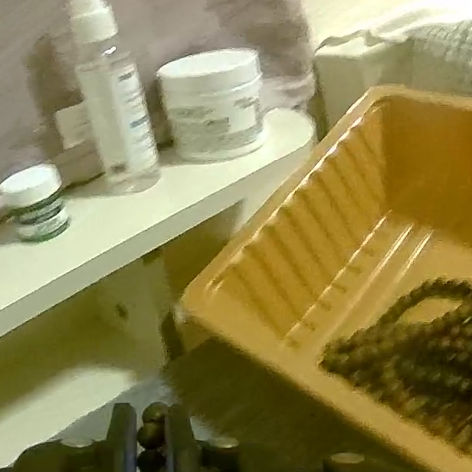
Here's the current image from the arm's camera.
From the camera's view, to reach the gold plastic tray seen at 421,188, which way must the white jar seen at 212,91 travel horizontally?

Right.

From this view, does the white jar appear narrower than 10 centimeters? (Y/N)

Y.

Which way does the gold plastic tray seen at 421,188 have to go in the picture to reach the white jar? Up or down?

Up.

